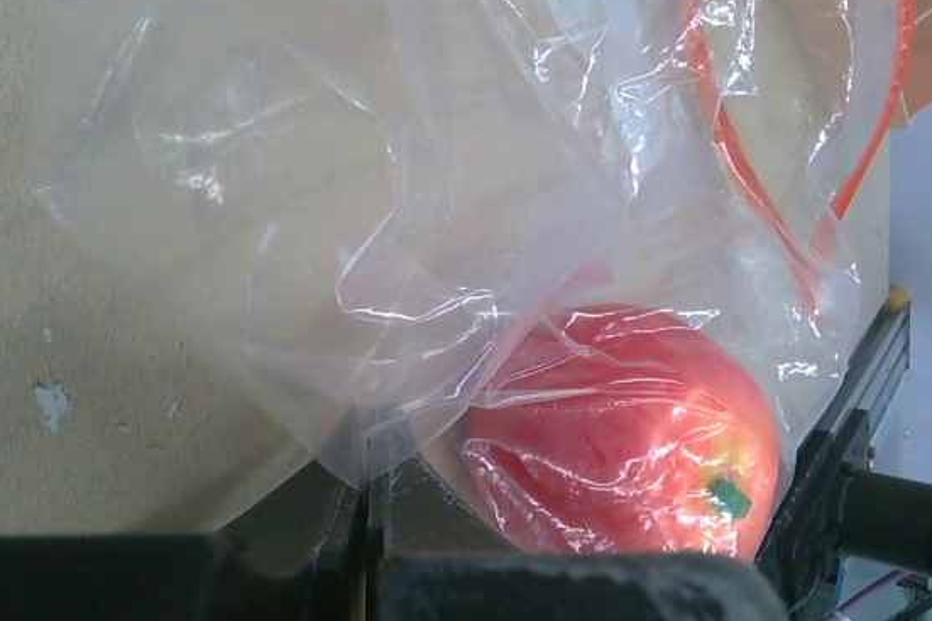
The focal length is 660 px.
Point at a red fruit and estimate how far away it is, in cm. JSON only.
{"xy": [626, 437], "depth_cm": 15.2}
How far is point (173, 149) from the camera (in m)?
0.14
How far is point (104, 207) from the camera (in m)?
0.12
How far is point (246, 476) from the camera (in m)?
0.14
